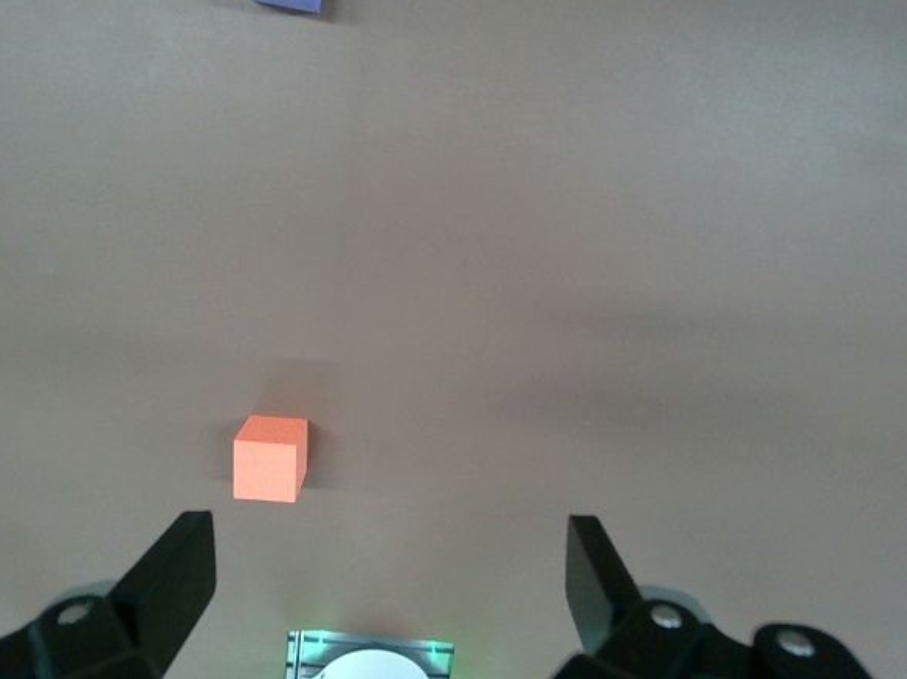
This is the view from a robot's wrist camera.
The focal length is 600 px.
[request] In the left-right direction, how far is the orange block seen at <270, 458> from the fingers in mm? Format: JSON Count right as positive.
[reply] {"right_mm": -144}
